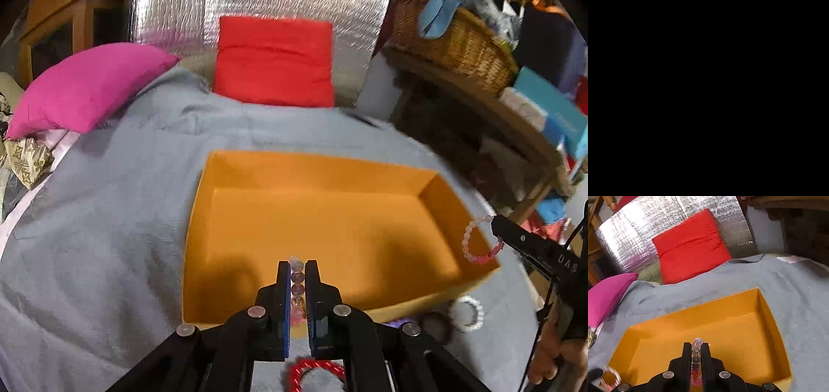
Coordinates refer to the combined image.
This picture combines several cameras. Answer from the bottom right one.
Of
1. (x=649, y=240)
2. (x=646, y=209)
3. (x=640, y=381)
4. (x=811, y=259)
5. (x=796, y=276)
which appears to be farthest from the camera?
(x=649, y=240)

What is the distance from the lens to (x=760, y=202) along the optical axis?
56.3cm

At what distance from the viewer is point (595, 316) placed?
0.460 m

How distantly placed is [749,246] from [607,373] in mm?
980

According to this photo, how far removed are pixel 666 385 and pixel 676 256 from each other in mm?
796

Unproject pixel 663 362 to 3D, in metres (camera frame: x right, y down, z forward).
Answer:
(-0.099, 0.153, 0.289)

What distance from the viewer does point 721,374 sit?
75 millimetres

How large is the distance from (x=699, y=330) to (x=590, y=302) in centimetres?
56.2

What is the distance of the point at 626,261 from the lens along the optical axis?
959mm

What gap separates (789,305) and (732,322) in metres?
0.138

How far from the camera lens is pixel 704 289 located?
1.702 feet

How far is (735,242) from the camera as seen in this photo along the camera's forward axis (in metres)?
0.905

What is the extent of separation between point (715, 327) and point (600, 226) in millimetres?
1123

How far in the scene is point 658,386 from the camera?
0.194 feet

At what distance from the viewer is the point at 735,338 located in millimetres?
279

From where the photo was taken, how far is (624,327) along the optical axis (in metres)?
0.517

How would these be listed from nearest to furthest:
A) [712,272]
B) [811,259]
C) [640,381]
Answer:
[640,381]
[811,259]
[712,272]

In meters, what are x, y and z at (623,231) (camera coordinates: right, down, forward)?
(-0.590, -0.466, 0.841)

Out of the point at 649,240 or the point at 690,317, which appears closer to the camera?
the point at 690,317

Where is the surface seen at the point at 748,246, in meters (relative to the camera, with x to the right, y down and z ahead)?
(0.268, -0.318, 0.910)

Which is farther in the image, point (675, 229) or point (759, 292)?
point (675, 229)

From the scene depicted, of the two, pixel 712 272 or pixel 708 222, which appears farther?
pixel 708 222

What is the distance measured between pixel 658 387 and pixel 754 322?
269mm
